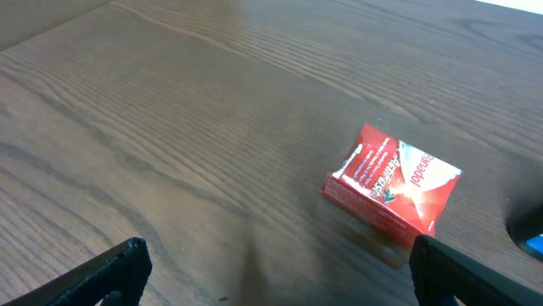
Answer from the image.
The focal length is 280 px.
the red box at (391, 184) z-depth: 8 inches
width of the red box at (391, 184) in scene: 3 inches
